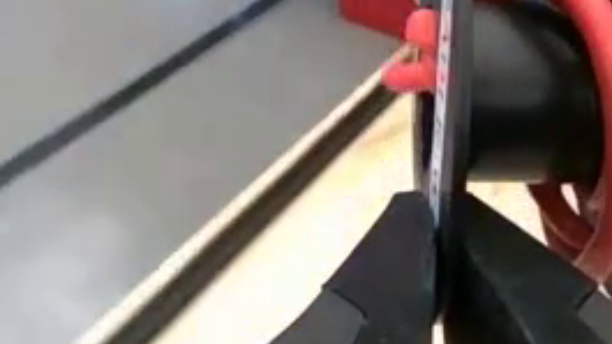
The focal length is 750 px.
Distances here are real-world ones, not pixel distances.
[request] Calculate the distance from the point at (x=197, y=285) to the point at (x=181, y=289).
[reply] 0.6in.
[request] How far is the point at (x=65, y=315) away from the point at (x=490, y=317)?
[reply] 64.5in.
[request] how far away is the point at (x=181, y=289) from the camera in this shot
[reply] 23.1in.
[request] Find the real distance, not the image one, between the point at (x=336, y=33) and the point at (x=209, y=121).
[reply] 23.5in.
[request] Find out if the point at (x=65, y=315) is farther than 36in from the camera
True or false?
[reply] True.
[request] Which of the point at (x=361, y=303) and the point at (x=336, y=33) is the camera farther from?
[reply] The point at (x=336, y=33).
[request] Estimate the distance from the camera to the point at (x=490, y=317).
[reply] 2.9in.
